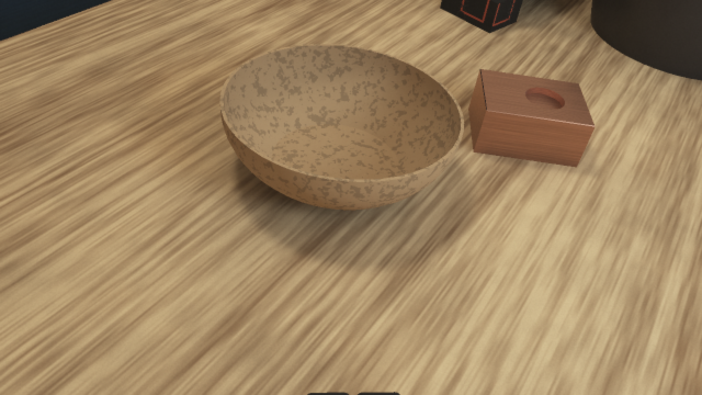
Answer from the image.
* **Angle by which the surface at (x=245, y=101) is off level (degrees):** 61
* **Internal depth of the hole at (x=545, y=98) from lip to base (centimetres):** 0.5
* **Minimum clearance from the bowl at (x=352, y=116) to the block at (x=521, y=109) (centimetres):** 2.7
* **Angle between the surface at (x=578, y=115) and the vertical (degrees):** 90
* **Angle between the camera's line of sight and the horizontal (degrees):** 41
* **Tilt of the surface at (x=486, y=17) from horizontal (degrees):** 90
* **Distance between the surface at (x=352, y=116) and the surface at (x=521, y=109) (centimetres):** 11.3
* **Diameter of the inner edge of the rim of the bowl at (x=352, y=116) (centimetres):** 14.0
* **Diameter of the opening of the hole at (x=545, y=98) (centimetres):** 2.7
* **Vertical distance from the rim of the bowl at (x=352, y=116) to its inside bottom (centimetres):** 4.4
